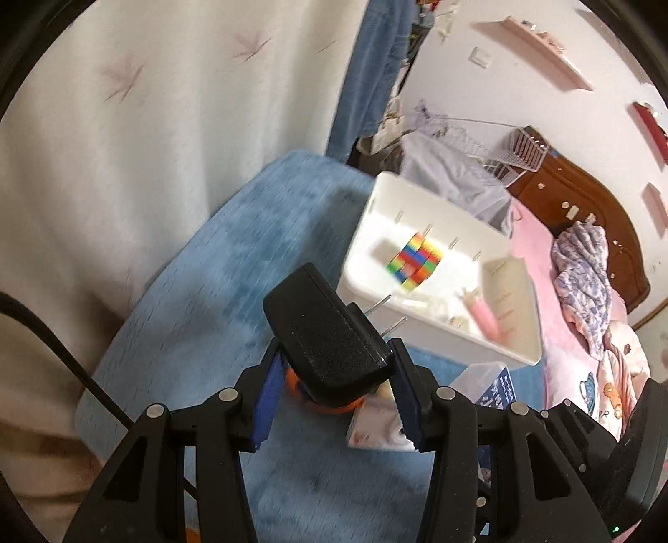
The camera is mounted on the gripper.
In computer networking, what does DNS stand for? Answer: Domain Name System
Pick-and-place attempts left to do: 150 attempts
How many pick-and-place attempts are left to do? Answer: 150 attempts
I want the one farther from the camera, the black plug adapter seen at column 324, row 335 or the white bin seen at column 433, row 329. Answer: The white bin.
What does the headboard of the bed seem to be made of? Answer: Brown wood
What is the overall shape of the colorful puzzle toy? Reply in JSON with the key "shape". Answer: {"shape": "cube"}
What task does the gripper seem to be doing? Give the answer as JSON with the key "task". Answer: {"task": "holding a black plug adapter above a blue surface"}
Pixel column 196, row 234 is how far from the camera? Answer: 0.335m.
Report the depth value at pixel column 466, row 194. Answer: 0.830m.
